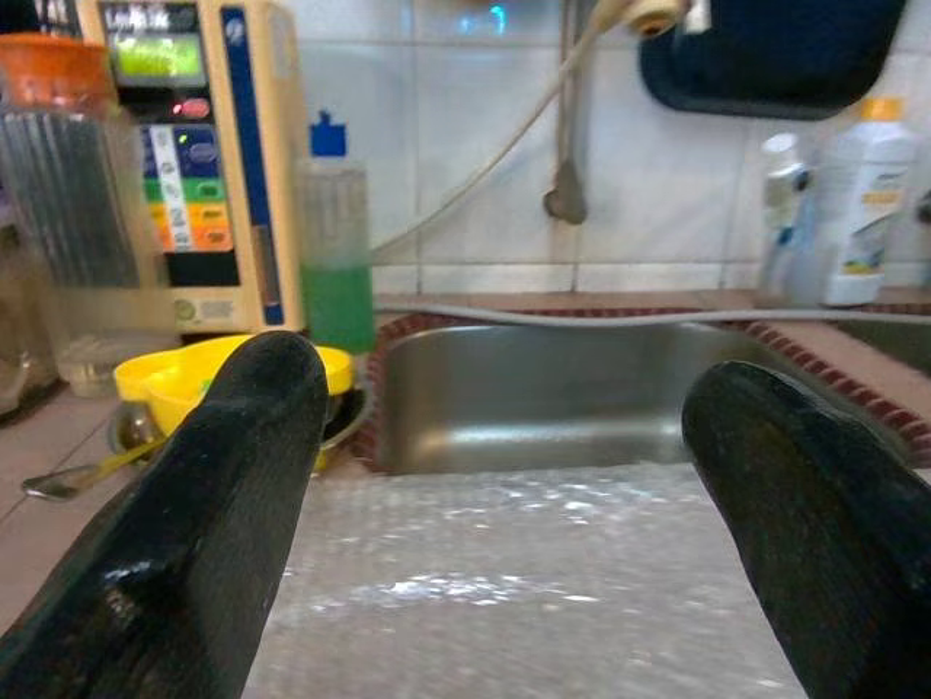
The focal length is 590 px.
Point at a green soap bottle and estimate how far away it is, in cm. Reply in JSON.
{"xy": [338, 241], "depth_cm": 49.6}
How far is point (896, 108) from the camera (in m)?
0.63
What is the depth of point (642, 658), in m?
0.22
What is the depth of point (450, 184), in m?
0.67
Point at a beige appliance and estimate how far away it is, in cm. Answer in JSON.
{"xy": [188, 166], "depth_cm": 46.8}
